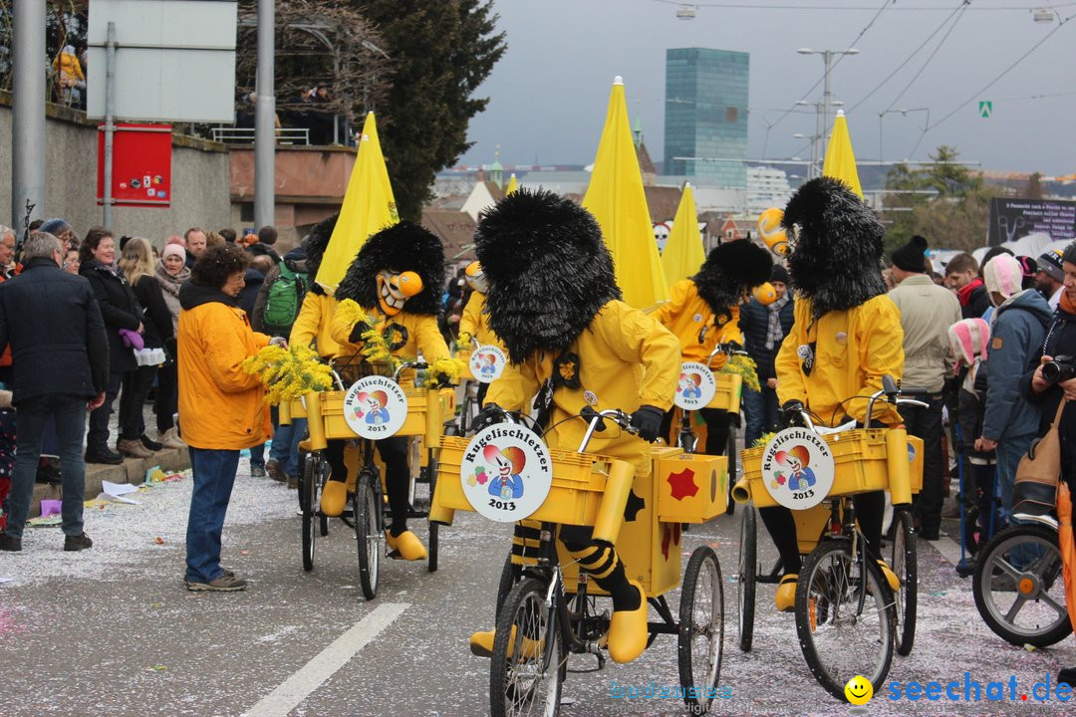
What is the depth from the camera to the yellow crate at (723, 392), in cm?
1162.5
